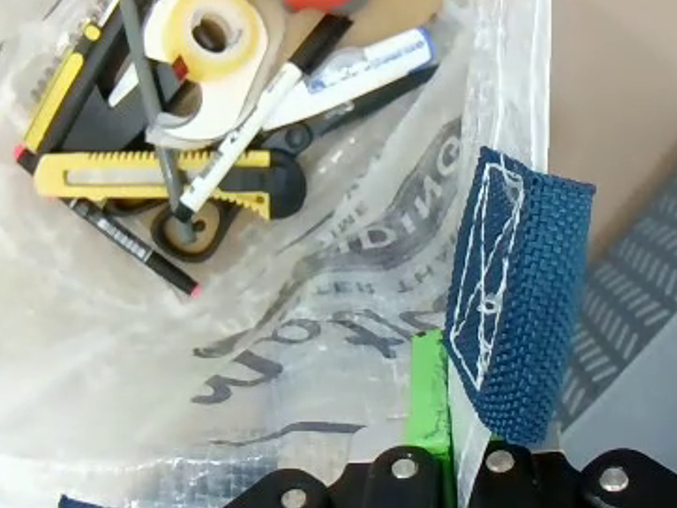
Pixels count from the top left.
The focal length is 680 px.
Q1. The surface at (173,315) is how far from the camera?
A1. approximately 37.3 centimeters

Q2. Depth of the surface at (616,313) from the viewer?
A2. approximately 32.2 centimeters

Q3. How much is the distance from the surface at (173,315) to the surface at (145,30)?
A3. approximately 15.5 centimeters

